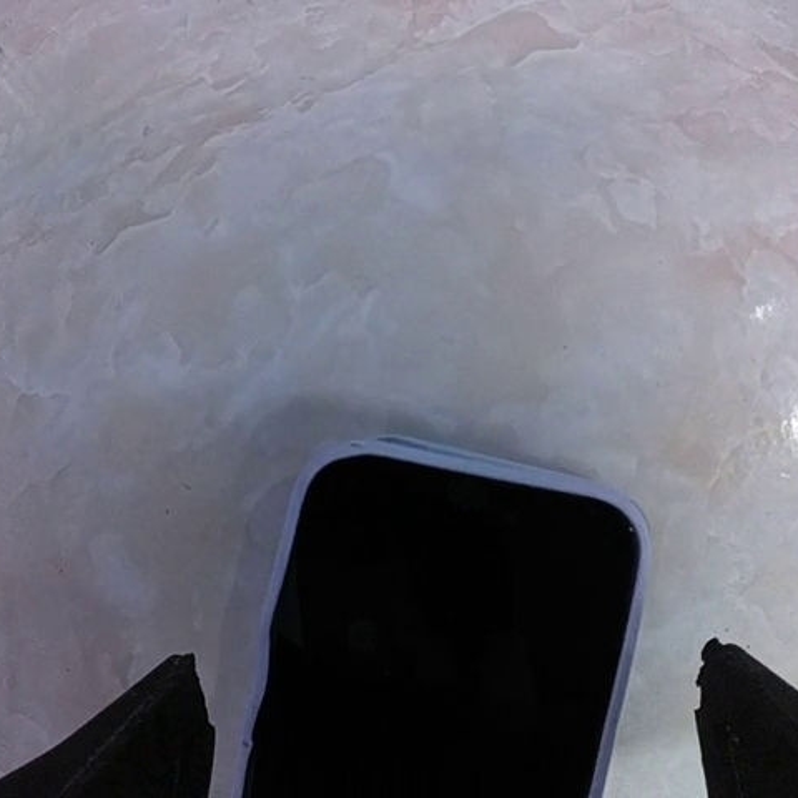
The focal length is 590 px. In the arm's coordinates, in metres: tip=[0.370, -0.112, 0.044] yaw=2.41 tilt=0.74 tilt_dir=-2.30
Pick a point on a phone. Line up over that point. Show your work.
Phone: at (456, 591)
Spot straight below the gripper: (453, 666)
Offset right in the image ≈ 0.002 m
Offset up in the image ≈ 0.018 m
Image right, in the arm's axes = (cos(yaw), sin(yaw)) = (cos(2.41), sin(2.41)) = (-0.744, 0.668)
Image up, in the arm's axes = (-sin(yaw), cos(yaw)) = (-0.668, -0.744)
Move = offset right × image right + offset up × image up = 0.002 × (-0.744, 0.668) + 0.018 × (-0.668, -0.744) = (-0.014, -0.012) m
New position = tip + move = (0.370, -0.112) + (-0.014, -0.012) = (0.356, -0.124) m
Length of the move = √((-0.014)² + (-0.012)²) = 0.018 m
Lined up to begin with (within 0.02 m)? 0.018 < 0.02, so yes
